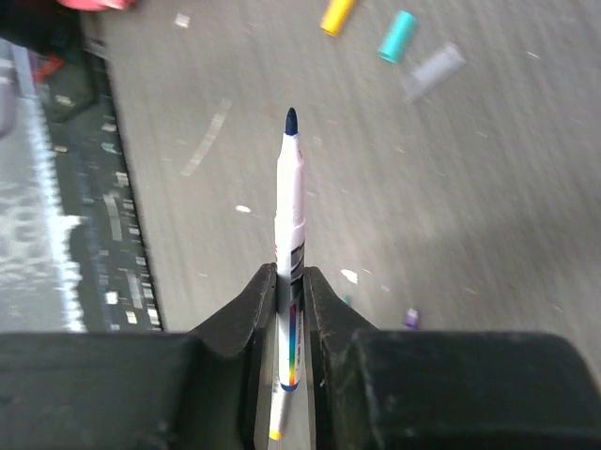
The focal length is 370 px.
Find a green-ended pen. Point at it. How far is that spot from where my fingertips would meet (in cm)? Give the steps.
Where the fingertips would meet: pixel (290, 273), depth ≈ 14.9 cm
Green-ended pen: pixel (392, 46), depth ≈ 25.2 cm
Forward = object depth - fingertip depth = 25.2 - 14.9 = 10.3 cm
Right of the fingertips ≈ 6.9 cm
Down from the fingertips ≈ -14.4 cm
Distance = sqrt(forward^2 + right^2 + down^2) = sqrt(10.3^2 + 6.9^2 + (-14.4)^2) = 19.0 cm
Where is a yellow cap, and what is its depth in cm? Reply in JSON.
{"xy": [331, 21], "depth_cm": 27.0}
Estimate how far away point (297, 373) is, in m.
0.153
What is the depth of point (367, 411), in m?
0.041
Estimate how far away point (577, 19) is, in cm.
21.6
